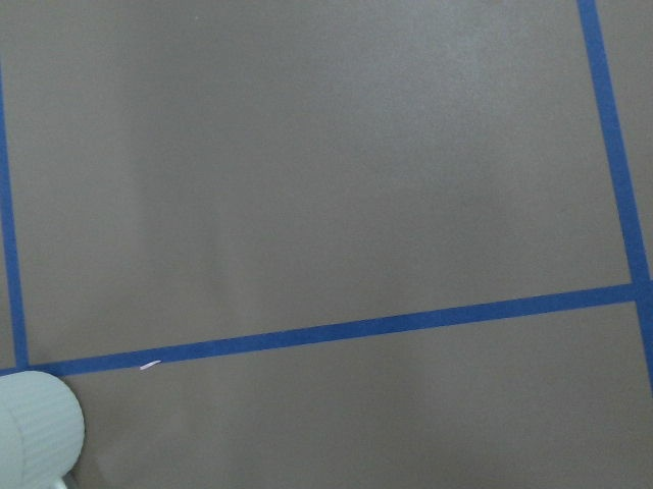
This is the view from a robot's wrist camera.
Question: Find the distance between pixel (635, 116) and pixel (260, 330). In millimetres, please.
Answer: 257mm

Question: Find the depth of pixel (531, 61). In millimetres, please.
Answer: 284mm

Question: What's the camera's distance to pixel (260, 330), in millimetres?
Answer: 299mm

